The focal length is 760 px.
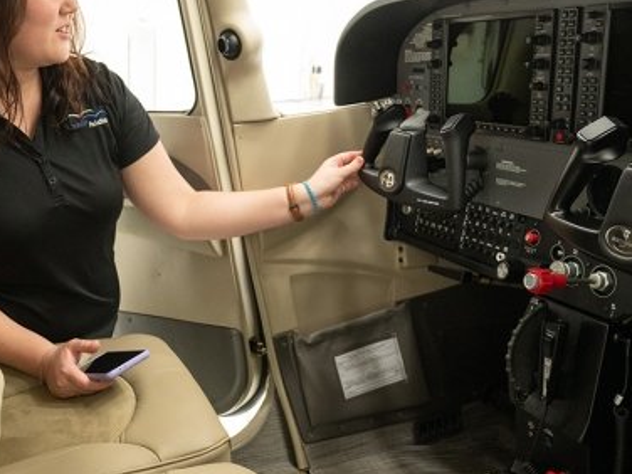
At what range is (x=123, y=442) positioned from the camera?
1.38 metres

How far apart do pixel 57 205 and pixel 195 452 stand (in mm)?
569

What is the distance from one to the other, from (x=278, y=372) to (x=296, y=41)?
4.74 feet

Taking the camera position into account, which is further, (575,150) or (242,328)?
(242,328)

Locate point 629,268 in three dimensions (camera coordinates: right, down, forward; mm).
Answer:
(483, 48, 1225)

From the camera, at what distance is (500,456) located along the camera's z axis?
2208 mm

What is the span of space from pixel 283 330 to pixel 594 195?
0.95 metres

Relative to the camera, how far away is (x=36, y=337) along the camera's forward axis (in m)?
1.52

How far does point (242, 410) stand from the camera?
7.19ft

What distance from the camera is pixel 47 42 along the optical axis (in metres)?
1.49

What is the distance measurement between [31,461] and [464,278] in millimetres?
1301

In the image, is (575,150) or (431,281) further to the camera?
(431,281)

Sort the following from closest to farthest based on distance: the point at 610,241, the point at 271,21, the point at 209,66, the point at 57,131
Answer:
the point at 610,241
the point at 57,131
the point at 209,66
the point at 271,21

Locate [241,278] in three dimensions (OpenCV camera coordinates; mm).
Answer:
(-209, 115, 2113)

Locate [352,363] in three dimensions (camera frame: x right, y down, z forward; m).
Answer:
(0.10, 0.36, 2.19)

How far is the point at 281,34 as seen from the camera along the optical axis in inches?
118

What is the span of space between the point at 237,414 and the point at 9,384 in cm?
83

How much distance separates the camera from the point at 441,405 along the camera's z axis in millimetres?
2285

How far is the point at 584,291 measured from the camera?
158 cm

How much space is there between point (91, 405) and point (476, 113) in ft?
3.65

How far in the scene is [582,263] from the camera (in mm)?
1558

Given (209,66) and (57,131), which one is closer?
(57,131)

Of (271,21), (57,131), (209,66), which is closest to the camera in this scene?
(57,131)
